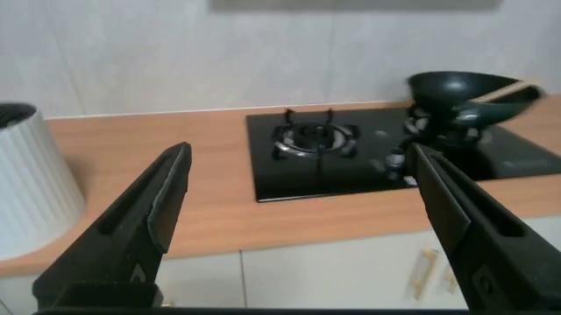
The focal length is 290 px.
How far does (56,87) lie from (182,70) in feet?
1.167

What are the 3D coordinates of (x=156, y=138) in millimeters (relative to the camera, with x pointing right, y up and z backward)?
(-328, 46, -764)

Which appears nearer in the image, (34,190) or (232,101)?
(34,190)

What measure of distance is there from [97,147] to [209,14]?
444 millimetres

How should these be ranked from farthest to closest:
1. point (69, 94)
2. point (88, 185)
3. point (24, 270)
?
point (69, 94)
point (88, 185)
point (24, 270)

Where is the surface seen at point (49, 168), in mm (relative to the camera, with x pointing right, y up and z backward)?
(-379, -21, -469)

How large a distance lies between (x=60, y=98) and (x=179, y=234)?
0.648 meters

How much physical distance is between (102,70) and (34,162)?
44.7 centimetres

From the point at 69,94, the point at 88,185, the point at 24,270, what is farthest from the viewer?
the point at 69,94

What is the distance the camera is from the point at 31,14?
70.2 cm

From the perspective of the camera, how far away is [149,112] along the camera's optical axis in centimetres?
89.9

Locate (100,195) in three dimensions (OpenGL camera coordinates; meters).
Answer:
(-0.365, -0.082, -0.582)

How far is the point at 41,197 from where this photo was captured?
45.7cm

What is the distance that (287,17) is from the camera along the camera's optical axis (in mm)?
783

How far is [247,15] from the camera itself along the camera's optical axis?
764mm

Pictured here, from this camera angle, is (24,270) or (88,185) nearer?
(24,270)

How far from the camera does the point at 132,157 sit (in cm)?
69.1

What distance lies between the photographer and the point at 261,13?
76.8cm

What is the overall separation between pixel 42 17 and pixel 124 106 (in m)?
0.276

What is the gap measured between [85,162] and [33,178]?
0.234m

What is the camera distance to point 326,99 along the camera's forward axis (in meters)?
0.998

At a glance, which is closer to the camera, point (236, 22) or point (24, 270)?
point (24, 270)

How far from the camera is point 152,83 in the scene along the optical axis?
2.751 ft
